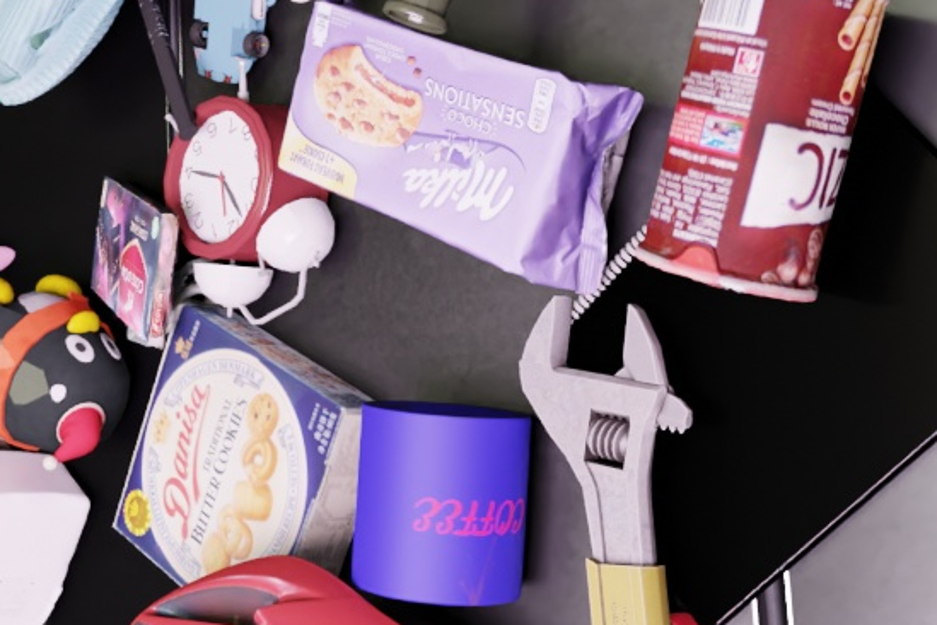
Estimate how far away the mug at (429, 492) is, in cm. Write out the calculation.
Edge pixels: (442, 404), (443, 606)
Actual size: about 9.7 cm
Apparent size = sqrt((443 - 442)^2 + (606 - 404)^2) = 202 px
Focal length: about 1570 px
Distance = focal length * actual size / apparent size = 1570 * 9.7 / 202 = 75.4 cm
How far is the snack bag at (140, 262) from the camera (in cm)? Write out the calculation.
Edge pixels: (143, 197), (129, 339)
Actual size: about 8.4 cm
Apparent size = sqrt((143 - 129)^2 + (339 - 197)^2) = 143 px
Distance = focal length * actual size / apparent size = 1570 * 8.4 / 143 = 92.2 cm
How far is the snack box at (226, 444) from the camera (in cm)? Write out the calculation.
Edge pixels: (251, 324), (176, 583)
Actual size: about 14.8 cm
Apparent size = sqrt((251 - 176)^2 + (583 - 324)^2) = 270 px
Distance = focal length * actual size / apparent size = 1570 * 14.8 / 270 = 86.1 cm
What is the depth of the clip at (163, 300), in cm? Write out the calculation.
Edge pixels: (194, 261), (132, 341)
Actual size: about 6.0 cm
Apparent size = sqrt((194 - 132)^2 + (341 - 261)^2) = 101 px
Distance = focal length * actual size / apparent size = 1570 * 6.0 / 101 = 93.3 cm
